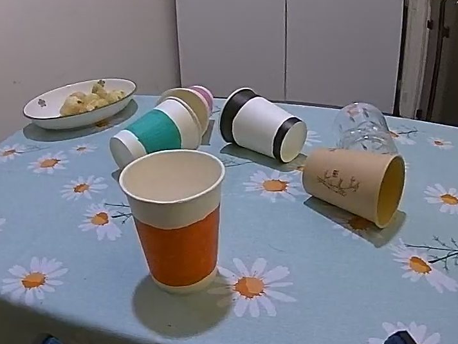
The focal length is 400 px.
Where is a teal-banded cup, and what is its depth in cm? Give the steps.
Pixel: (169, 125)
Edge pixels: (109, 142), (198, 119)
Span in the image = sqrt((198 - 109)**2 + (142 - 119)**2) = 92 px
True span ~ 10.8 cm
Depth = focal length * true span / span in the image = 400 * 10.8 / 92 = 47.0 cm
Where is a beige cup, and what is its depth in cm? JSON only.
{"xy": [362, 183], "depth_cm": 33.3}
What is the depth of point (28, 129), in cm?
62.3
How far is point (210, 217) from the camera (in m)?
0.267
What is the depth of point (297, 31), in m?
1.532
